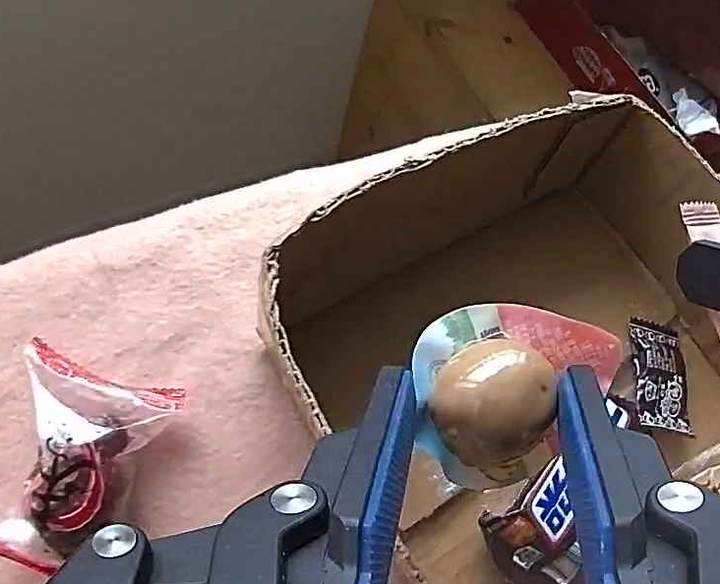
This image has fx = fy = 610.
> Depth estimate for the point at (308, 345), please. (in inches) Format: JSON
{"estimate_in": 8.4}
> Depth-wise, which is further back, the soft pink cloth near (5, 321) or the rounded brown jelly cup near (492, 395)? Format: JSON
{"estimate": "soft pink cloth"}
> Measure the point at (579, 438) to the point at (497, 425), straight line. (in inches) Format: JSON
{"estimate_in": 0.9}
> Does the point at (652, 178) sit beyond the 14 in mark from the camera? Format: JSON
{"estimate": false}
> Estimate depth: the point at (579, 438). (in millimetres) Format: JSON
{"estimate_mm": 96}
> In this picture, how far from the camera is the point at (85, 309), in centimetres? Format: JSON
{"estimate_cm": 20.9}
